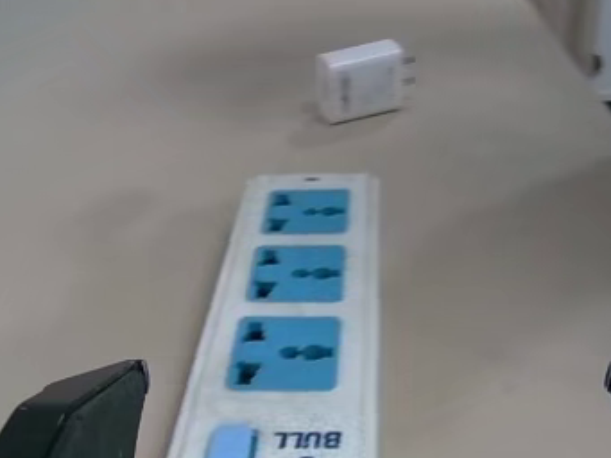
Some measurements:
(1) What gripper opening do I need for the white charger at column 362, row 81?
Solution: 2.0 inches.
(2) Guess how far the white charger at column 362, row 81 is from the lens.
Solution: 14.6 inches.
